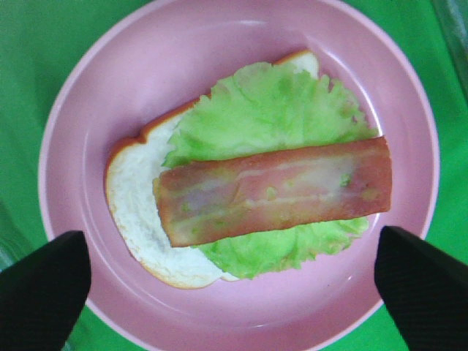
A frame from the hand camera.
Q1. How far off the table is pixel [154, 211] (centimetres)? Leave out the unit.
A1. 2.3

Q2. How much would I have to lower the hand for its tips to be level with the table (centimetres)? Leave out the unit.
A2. 9.8

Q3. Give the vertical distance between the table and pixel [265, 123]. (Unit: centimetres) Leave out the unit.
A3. 2.6

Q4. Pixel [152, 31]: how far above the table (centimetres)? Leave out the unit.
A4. 2.3

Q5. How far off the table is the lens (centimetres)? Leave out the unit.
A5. 20.8

